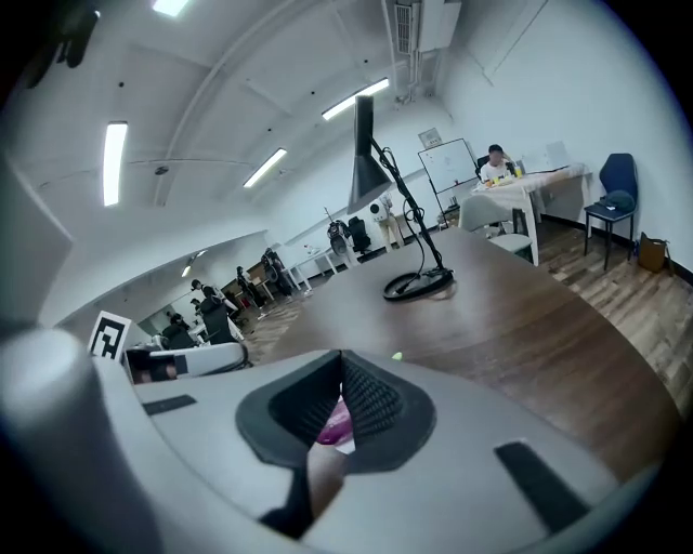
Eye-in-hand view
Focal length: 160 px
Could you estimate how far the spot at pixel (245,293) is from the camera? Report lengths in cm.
roughly 480.5 centimeters

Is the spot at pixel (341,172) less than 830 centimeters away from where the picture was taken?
yep

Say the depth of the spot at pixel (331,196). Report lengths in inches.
roughly 155.1 inches

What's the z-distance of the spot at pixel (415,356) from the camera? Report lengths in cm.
roughly 25.6 centimeters

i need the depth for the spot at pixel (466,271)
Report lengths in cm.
roughly 39.3 centimeters

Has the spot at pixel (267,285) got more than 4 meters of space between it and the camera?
yep

